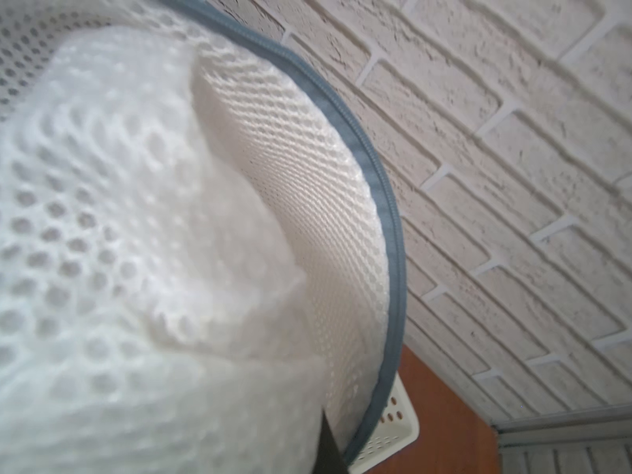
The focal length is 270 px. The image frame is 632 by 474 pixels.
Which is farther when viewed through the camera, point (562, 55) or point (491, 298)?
point (491, 298)

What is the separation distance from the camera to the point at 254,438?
0.053 m

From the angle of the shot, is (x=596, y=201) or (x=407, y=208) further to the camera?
(x=407, y=208)

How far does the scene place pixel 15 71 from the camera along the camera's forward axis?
8.2 cm

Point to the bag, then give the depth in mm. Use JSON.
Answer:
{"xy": [127, 205], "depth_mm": 45}

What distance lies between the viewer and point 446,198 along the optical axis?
411 mm

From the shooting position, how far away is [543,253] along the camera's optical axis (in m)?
0.388

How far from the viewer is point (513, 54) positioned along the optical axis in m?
0.311

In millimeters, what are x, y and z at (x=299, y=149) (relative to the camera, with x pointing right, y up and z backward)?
(-7, 33, -107)

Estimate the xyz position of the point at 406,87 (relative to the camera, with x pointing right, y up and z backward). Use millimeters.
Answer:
(117, 185, -364)

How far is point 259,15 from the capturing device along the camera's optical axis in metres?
0.399

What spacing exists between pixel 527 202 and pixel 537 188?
1.9cm

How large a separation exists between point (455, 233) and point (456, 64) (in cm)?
21.1

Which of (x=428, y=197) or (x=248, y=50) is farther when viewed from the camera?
(x=428, y=197)

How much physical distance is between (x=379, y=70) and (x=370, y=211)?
0.337 m

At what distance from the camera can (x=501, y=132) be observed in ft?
1.133

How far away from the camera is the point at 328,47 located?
0.380 meters
